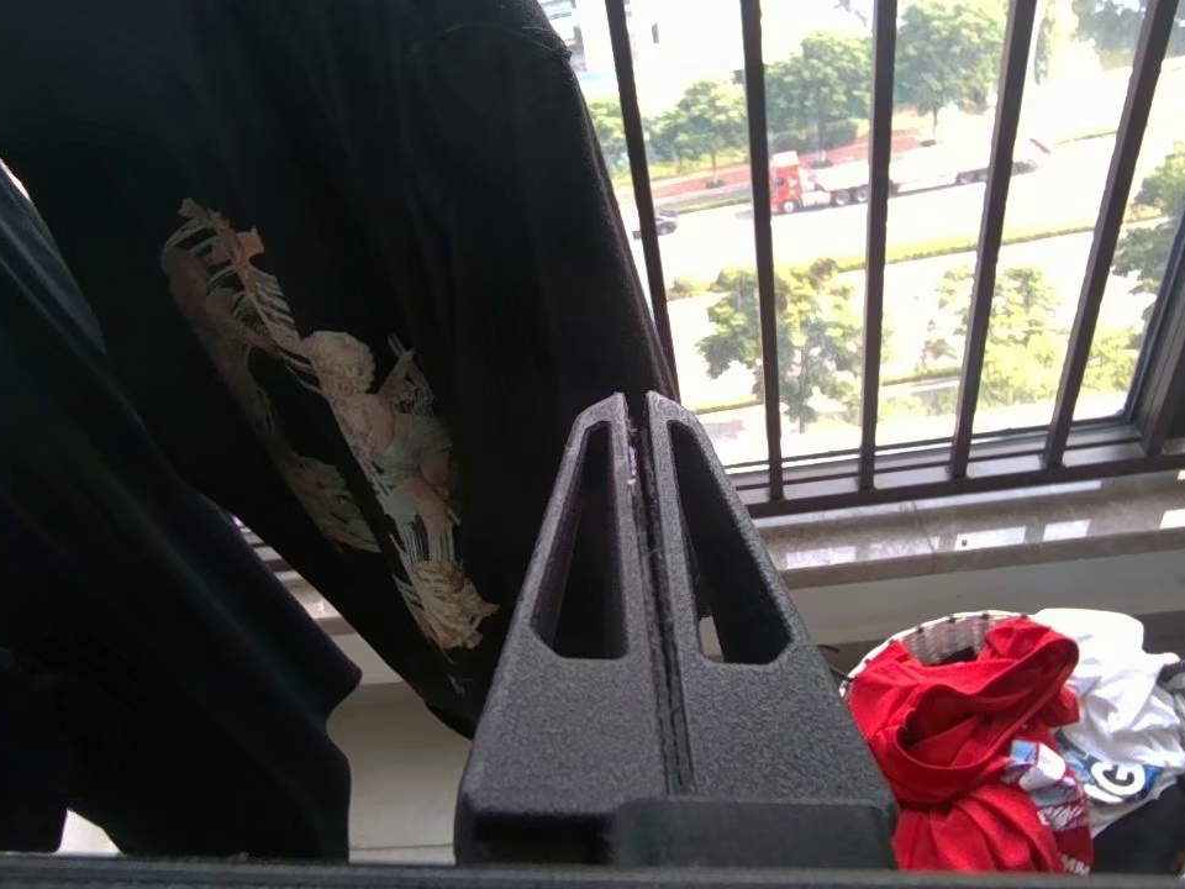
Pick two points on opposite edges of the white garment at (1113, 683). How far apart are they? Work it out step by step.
Real size: about 20.9 cm
Endpoints: (1099, 611), (1138, 807)
Size in the image = sqrt((1138 - 1099)^2 + (807 - 611)^2) = 200 px
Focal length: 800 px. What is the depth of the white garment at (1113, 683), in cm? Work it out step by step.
Distance = focal length * real size / size in the image = 800 * 20.9 / 200 = 83.6 cm
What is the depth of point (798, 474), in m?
1.194
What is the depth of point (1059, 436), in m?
1.089
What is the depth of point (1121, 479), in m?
1.129
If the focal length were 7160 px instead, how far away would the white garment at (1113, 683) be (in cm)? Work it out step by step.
Distance = focal length * real size / size in the image = 7160 * 20.9 / 200 = 748.2 cm
